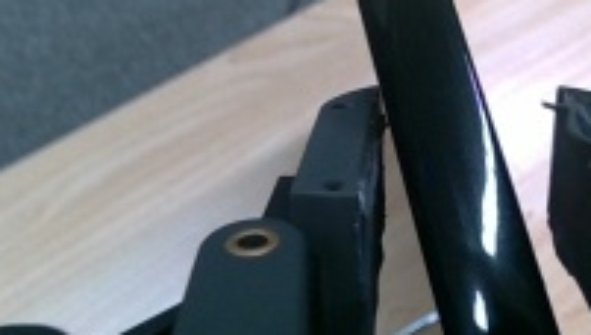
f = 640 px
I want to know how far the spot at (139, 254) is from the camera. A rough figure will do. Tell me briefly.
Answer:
Looks like 364 millimetres.
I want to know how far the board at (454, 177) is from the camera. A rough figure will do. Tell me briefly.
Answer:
Looks like 87 millimetres.
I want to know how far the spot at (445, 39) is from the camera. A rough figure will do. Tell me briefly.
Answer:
Looks like 93 millimetres.
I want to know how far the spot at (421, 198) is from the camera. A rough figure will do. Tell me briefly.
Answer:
Looks like 89 millimetres.
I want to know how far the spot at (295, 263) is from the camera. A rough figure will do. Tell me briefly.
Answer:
Looks like 71 millimetres.
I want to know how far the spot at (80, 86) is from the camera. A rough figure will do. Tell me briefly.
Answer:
Looks like 1112 millimetres.
